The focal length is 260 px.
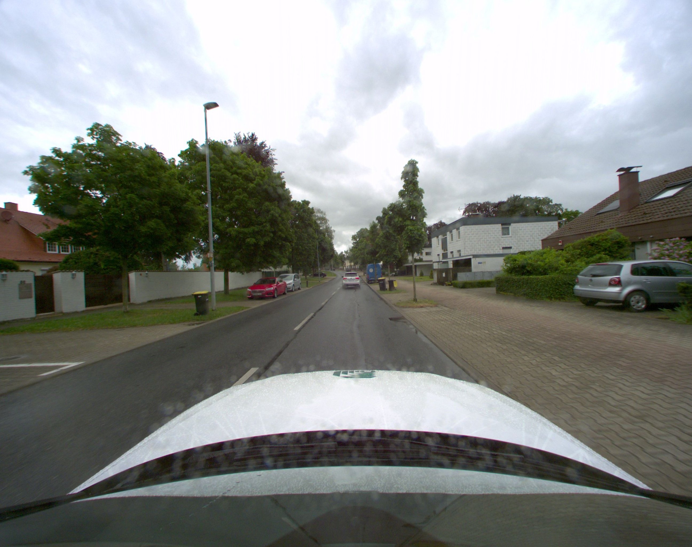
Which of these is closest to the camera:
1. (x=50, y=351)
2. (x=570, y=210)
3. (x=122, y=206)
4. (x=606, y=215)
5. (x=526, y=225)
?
(x=50, y=351)

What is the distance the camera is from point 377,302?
540 inches

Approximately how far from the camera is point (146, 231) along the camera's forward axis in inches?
375

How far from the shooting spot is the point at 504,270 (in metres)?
12.7

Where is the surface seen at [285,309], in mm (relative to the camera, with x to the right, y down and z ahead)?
(-2894, 1659, 11502)

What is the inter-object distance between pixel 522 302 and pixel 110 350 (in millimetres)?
12555

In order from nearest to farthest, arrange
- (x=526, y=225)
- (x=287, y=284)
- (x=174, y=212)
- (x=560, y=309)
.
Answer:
(x=560, y=309) < (x=174, y=212) < (x=287, y=284) < (x=526, y=225)

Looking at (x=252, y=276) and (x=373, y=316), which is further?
(x=252, y=276)

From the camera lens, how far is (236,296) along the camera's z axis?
1906 cm

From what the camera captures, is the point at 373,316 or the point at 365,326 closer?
the point at 365,326

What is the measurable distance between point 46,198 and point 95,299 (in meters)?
6.73

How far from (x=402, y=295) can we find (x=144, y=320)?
12.8m

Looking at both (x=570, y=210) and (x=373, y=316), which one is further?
(x=570, y=210)

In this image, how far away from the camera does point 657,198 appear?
43.2 ft

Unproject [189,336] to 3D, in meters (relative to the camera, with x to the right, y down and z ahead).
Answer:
(-4.23, 1.66, 6.80)

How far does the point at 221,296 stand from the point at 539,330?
18017 millimetres

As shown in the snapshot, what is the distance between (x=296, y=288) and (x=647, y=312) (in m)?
21.4

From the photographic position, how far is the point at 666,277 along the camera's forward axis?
7.26m

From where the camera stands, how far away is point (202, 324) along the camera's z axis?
27.1 feet

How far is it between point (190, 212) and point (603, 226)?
20.3 m

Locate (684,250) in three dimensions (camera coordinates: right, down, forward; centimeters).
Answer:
(1243, -78, 966)

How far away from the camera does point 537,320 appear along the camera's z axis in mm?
6846

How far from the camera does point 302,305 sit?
13.0 m
